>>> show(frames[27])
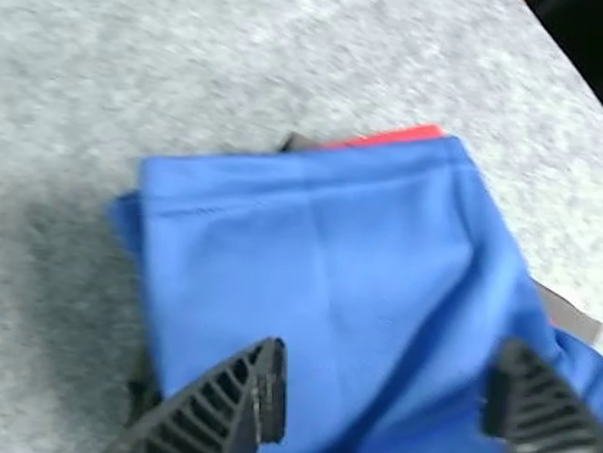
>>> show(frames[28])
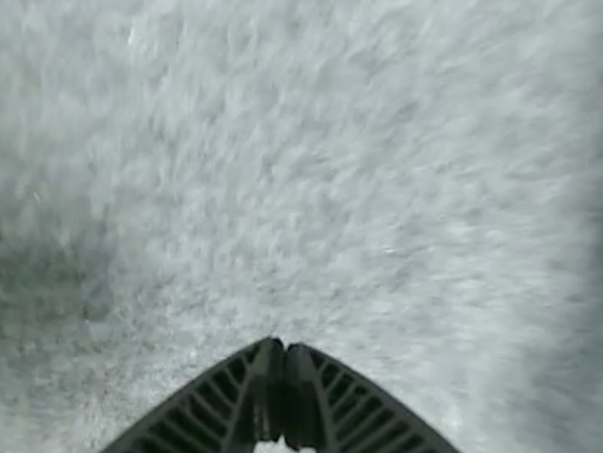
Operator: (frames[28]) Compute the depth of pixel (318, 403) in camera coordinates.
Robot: 11 cm
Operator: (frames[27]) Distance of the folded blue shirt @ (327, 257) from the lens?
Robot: 28 cm
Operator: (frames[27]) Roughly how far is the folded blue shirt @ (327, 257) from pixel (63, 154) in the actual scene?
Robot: 14 cm
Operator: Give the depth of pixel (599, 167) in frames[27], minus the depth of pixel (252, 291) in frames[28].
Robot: 15 cm
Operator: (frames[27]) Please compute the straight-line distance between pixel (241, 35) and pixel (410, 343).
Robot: 19 cm
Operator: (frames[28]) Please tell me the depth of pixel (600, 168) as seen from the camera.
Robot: 23 cm
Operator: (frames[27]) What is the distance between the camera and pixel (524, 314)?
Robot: 29 cm
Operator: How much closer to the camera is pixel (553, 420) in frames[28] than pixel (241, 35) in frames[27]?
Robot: 14 cm
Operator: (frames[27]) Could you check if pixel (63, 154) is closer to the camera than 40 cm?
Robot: Yes
